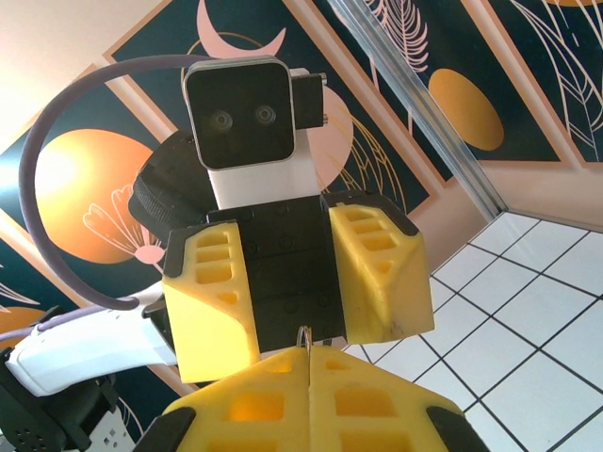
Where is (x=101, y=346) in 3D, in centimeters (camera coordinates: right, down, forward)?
(-17.1, 10.0, 31.6)

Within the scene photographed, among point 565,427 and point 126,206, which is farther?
point 126,206

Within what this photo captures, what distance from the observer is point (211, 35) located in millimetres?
684

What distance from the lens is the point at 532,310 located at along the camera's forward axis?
0.524 meters

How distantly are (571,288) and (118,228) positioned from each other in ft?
2.528

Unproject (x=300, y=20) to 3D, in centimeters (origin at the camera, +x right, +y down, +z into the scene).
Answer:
(-0.2, -39.6, 69.8)

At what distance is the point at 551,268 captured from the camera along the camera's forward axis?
0.557 metres

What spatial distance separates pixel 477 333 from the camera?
561 millimetres

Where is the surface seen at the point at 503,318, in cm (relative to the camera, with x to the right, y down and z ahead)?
(30.0, 13.2, 54.8)

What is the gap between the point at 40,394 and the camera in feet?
1.160

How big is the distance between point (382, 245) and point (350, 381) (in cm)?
6.2

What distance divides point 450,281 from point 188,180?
605 mm

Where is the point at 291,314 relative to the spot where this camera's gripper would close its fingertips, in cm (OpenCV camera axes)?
(-0.7, 0.5, 7.9)

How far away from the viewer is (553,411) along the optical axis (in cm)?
40.3

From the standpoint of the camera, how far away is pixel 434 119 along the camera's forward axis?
747 mm

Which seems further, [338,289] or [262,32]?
[262,32]

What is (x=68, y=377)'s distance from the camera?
13.40 inches

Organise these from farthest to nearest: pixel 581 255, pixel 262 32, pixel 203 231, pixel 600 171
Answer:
pixel 262 32 → pixel 581 255 → pixel 600 171 → pixel 203 231

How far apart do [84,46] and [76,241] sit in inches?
14.19

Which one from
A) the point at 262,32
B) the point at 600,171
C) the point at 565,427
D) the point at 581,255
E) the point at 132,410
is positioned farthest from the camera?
the point at 132,410

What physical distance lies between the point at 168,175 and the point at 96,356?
0.197m

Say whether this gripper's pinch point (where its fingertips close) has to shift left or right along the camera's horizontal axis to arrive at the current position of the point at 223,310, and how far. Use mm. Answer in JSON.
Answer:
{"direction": "left", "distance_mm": 23}

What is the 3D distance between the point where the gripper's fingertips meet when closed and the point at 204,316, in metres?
0.032

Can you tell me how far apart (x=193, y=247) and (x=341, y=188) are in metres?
0.660

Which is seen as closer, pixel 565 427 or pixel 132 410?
pixel 565 427

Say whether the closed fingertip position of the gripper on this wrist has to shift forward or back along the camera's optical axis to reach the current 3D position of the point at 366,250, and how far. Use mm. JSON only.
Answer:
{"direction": "forward", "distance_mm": 27}

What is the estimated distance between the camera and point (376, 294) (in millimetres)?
104
